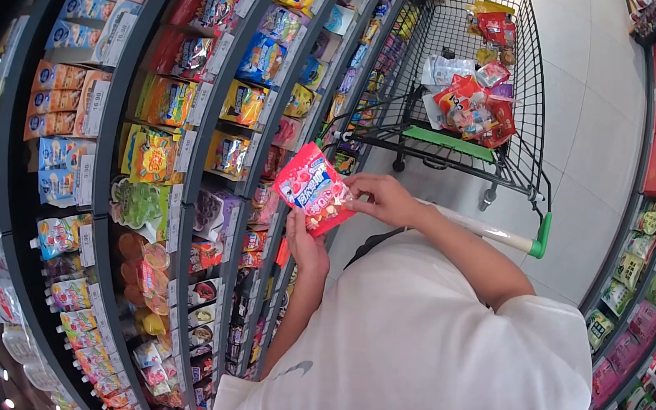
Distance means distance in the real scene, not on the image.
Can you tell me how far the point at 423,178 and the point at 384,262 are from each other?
1032 mm

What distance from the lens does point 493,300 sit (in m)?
0.321

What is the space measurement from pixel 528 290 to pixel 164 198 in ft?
2.486

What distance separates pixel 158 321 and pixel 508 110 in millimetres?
1294

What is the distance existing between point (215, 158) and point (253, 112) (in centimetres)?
18.0

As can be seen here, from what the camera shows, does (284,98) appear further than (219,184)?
No

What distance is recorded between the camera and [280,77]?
654mm

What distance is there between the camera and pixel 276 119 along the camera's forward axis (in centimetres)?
70.7

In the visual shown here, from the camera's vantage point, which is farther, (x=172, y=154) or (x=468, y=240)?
(x=172, y=154)

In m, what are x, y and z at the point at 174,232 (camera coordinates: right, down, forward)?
(-0.398, 0.065, 0.576)

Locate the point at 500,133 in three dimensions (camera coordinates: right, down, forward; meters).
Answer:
(0.577, -0.252, 0.704)

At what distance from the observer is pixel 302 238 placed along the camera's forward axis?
1.481 ft

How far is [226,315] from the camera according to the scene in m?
0.899

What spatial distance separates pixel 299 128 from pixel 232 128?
0.797 ft

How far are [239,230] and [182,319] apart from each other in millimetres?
360

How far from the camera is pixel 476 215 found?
1.159 meters

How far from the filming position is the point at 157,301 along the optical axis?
62.7 centimetres

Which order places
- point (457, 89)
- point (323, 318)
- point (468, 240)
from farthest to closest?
point (457, 89)
point (468, 240)
point (323, 318)

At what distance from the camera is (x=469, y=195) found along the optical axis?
1.207 meters

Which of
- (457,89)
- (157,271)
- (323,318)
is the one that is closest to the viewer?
(323,318)

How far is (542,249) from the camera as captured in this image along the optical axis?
339mm

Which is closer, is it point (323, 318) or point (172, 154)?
point (323, 318)

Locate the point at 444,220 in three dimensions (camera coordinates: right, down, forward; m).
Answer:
(0.195, 0.025, 0.400)
